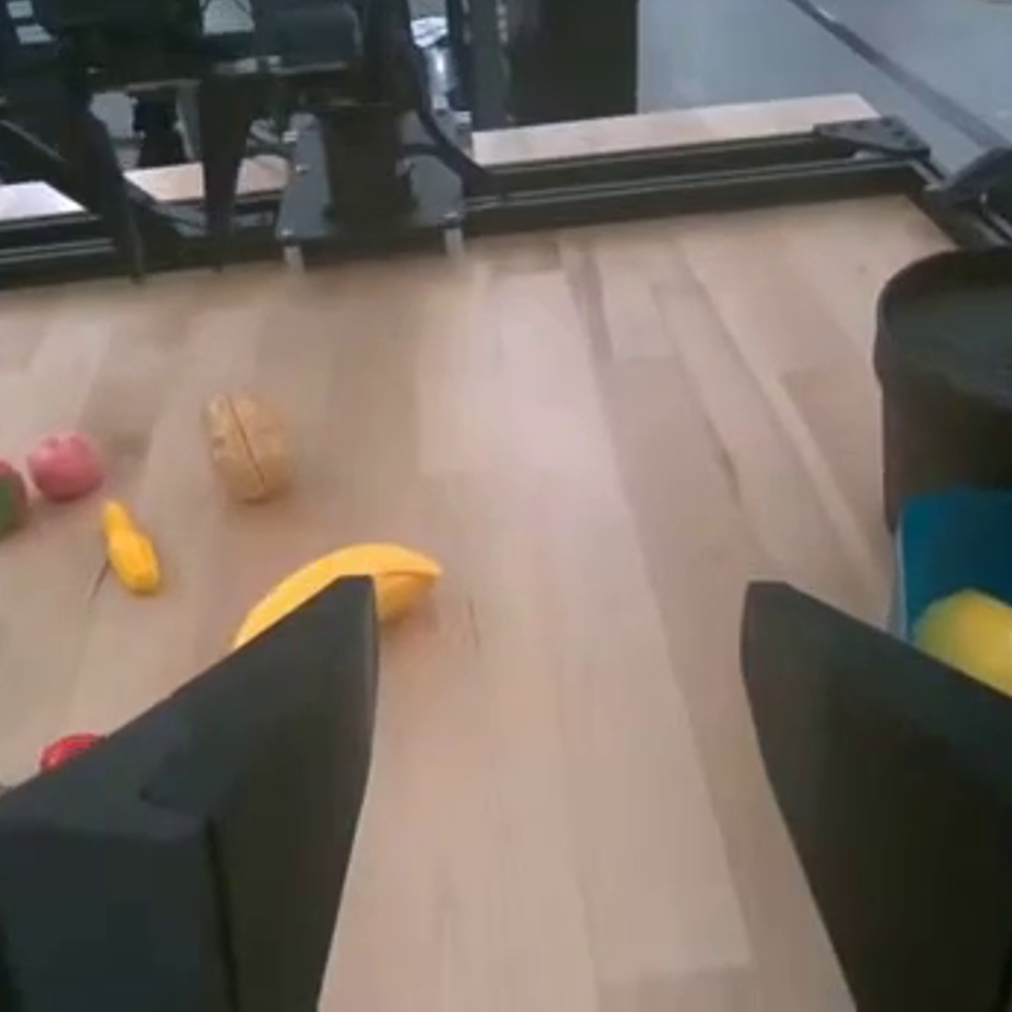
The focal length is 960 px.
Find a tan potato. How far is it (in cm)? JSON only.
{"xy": [250, 444], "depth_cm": 43.8}
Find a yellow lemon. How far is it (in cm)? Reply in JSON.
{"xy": [972, 632], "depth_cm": 31.1}
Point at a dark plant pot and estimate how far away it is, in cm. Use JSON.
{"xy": [972, 438], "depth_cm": 32.1}
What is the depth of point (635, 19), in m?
2.324
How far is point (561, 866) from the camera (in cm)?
30.8
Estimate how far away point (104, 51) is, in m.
0.371
